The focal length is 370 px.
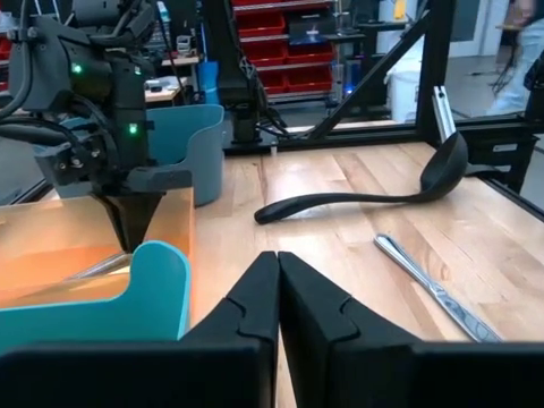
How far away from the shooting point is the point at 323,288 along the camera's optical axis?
8.0 centimetres

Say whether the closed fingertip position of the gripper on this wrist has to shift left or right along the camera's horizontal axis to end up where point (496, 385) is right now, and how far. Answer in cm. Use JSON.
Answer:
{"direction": "right", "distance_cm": 2.0}

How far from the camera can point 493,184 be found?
58.7 centimetres

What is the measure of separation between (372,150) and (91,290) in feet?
2.02

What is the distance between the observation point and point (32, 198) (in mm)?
599

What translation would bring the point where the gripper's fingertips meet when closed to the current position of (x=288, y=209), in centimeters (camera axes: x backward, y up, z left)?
(-39.6, 1.3, -2.0)

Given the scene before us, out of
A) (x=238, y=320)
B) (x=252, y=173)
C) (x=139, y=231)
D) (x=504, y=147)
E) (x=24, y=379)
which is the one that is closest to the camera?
(x=24, y=379)

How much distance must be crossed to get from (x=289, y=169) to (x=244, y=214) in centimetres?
18.6

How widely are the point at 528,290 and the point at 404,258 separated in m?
0.11

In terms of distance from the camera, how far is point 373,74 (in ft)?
2.45

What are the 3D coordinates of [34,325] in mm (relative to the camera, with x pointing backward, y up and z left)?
(-250, -88, 172)

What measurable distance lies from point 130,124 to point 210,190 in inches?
7.84

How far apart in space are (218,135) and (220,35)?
20.6 centimetres

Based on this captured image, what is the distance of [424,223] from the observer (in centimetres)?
48.4

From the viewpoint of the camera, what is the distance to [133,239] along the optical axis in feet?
1.32

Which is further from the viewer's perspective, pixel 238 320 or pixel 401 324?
pixel 401 324

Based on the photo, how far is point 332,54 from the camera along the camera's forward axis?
4.65 metres

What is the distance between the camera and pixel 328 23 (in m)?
4.48

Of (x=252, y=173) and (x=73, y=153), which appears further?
(x=252, y=173)

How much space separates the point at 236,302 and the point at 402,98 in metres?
3.96

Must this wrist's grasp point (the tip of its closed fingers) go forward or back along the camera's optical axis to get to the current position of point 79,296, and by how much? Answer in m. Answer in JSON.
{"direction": "forward", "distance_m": 0.170}

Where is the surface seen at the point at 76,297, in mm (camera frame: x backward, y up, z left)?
(-279, -74, 156)

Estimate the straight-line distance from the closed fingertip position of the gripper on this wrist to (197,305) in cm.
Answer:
27.1

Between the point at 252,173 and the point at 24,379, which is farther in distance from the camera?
the point at 252,173

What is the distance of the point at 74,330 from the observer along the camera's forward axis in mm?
255

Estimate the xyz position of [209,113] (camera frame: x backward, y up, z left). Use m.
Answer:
(-0.628, 0.155, 0.110)

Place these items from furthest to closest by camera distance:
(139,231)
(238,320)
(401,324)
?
1. (139,231)
2. (401,324)
3. (238,320)
